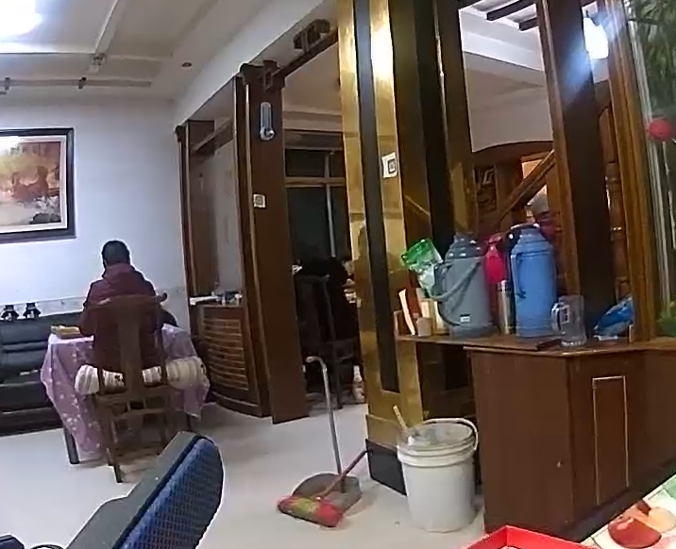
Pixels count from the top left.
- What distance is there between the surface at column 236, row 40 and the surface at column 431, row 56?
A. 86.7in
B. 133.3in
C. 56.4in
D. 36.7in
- A
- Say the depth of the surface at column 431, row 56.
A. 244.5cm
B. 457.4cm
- A
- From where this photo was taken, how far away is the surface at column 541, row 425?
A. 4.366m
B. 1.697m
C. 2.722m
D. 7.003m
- B
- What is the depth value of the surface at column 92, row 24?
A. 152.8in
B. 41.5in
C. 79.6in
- A
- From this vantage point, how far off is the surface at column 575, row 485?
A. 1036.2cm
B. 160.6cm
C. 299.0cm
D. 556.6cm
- B
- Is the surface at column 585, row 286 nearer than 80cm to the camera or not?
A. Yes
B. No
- B
